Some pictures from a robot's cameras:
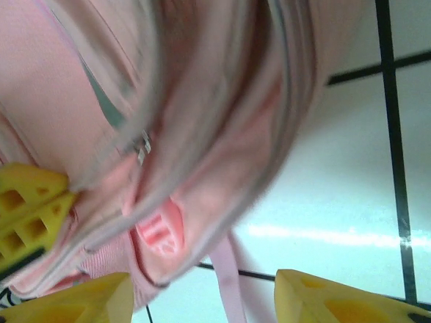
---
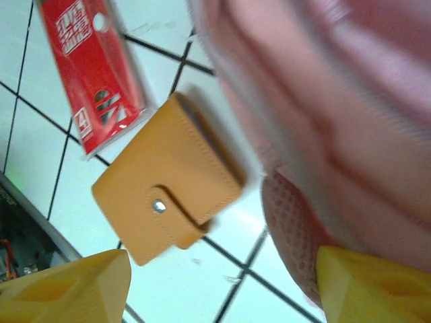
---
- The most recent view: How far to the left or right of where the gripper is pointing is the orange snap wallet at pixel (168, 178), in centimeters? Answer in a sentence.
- Seen from the wrist camera, the orange snap wallet at pixel (168, 178) is offset from the fingertips by 3.2 centimeters left.
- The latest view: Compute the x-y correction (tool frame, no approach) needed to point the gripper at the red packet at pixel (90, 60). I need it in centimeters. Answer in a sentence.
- To face the red packet at pixel (90, 60) head-on, the hand should translate 10.4 centimeters left and 5.2 centimeters up.
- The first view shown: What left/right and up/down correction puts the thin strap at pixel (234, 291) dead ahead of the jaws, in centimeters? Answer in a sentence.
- In the plane at right angles to the fingers, the tool must move to align with the thin strap at pixel (234, 291) by 2.3 centimeters right and 7.7 centimeters down.
